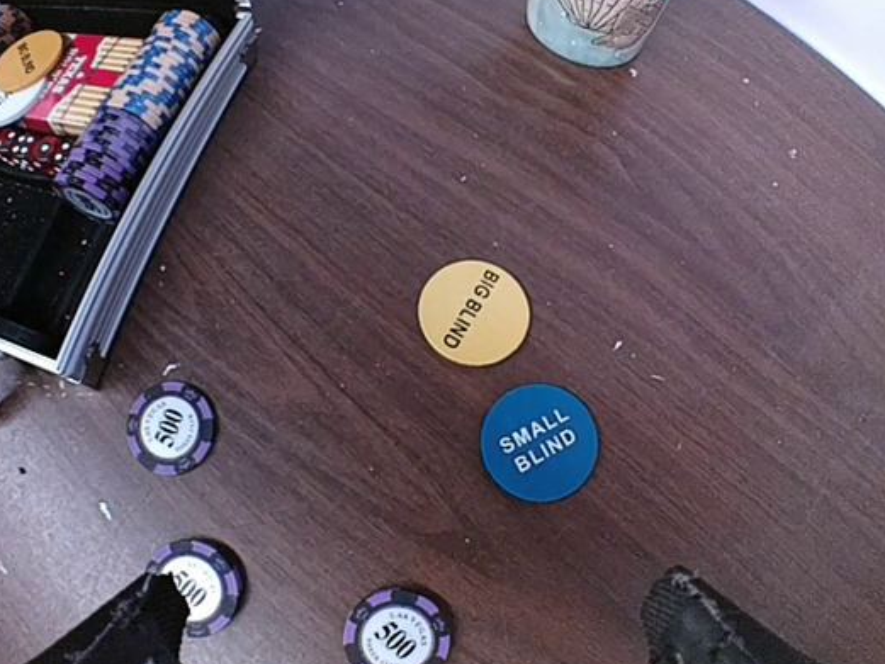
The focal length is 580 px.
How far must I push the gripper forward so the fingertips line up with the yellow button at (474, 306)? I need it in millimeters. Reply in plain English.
That'd be 162 millimetres.
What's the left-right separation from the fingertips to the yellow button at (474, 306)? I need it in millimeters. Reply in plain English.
That's 27 millimetres to the right.
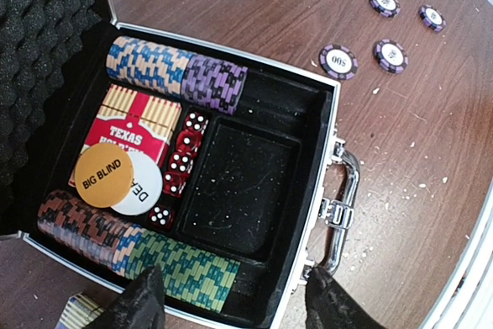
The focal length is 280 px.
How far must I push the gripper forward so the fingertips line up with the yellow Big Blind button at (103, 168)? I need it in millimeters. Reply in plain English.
That'd be 101 millimetres.
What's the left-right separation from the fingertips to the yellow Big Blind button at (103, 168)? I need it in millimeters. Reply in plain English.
That's 96 millimetres to the left.
